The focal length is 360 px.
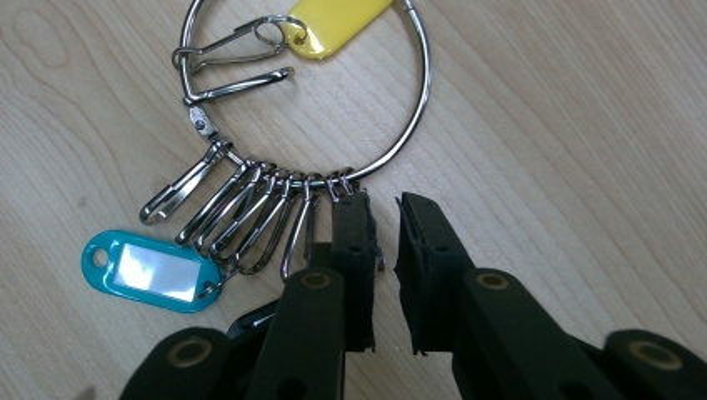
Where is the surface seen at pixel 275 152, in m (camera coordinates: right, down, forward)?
(-0.027, -0.016, 0.127)

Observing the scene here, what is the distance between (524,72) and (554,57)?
1.3 centimetres

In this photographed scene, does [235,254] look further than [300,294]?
Yes

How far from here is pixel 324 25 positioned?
128 mm

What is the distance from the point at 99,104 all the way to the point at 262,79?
5.6 cm

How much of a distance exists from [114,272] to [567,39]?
179 millimetres

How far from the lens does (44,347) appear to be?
0.389ft

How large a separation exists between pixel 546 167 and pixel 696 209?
5.9 centimetres

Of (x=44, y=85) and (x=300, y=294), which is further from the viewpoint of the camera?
(x=44, y=85)

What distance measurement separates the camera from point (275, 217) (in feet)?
0.410

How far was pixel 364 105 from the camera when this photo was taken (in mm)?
130

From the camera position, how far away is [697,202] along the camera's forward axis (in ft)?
0.438

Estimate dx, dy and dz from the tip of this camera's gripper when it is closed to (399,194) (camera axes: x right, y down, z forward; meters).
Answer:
(0.008, -0.008, 0.017)

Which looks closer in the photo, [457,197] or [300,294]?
[300,294]

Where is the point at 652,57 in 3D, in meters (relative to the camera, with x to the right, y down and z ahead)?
(0.112, -0.053, 0.134)

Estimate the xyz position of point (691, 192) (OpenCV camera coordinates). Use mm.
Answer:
(125, -3, 133)

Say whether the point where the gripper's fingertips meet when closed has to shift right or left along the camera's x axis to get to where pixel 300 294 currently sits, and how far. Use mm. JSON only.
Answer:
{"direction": "left", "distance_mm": 18}

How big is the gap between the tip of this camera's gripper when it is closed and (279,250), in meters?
0.038

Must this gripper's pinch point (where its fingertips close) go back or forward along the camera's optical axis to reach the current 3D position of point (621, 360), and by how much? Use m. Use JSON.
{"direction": "back", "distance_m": 0.059}

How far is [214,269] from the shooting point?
0.394 feet

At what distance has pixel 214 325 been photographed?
0.121m

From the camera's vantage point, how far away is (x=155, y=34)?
0.126 metres

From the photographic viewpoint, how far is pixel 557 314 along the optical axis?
13.0 centimetres

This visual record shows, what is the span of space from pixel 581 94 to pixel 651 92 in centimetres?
2.7

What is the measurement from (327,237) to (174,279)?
5.2 centimetres
